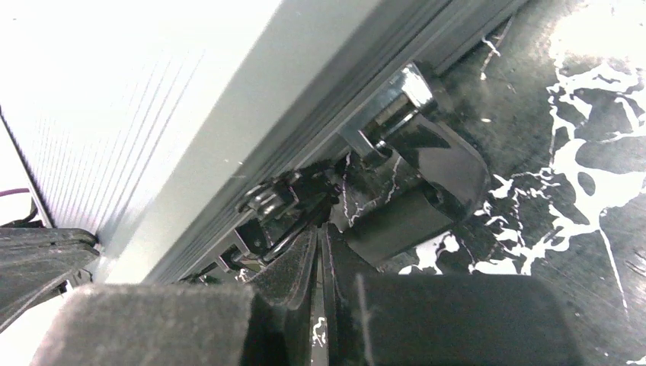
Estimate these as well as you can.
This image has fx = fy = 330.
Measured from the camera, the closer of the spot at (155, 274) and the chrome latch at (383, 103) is the chrome latch at (383, 103).
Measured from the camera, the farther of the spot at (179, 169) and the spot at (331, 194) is the spot at (331, 194).
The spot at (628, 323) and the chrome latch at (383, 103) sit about 13 centimeters from each other.
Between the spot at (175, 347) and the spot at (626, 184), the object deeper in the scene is the spot at (626, 184).
